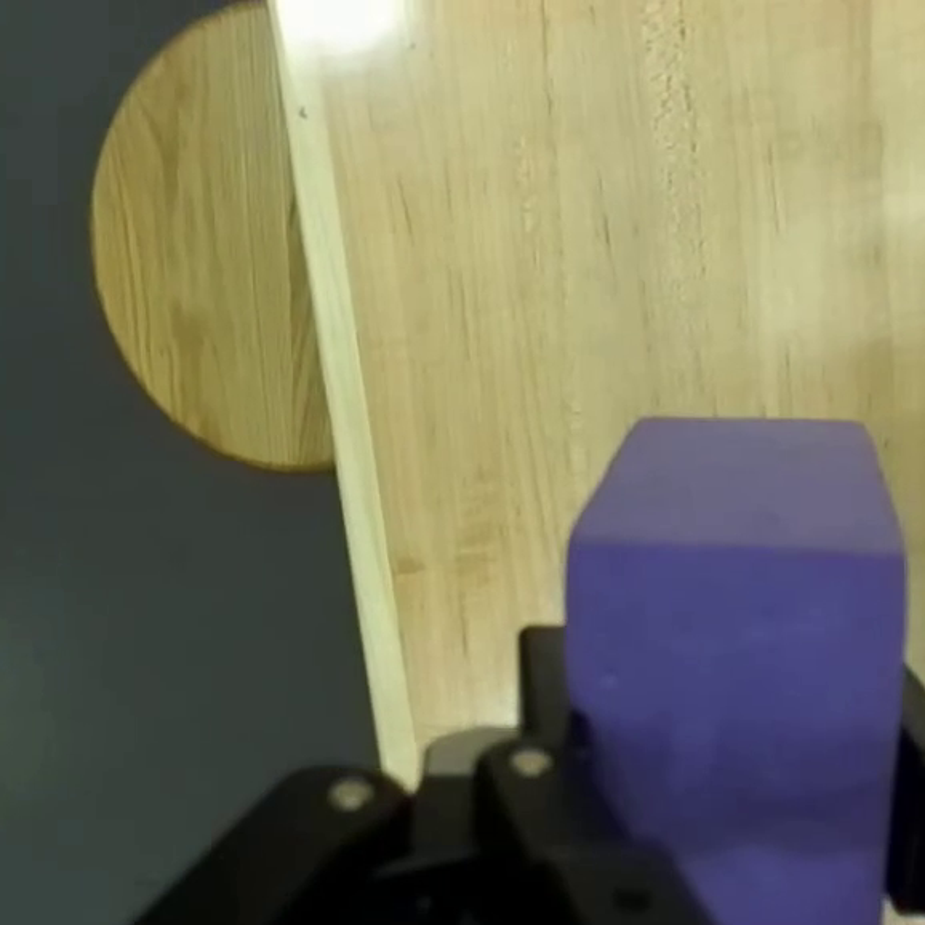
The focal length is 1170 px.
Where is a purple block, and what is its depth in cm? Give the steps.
Pixel: (738, 554)
Edges: (570, 694), (900, 700)
Size in pixels = sqrt((900 - 570)^2 + (700 - 694)^2) = 330 px
True size ≈ 3.8 cm
Distance from the camera = focal length * true size / size in pixels = 1170 * 3.8 / 330 = 13.5 cm
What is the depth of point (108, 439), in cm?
183.4
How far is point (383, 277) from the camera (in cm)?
48.7
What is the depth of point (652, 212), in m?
0.441
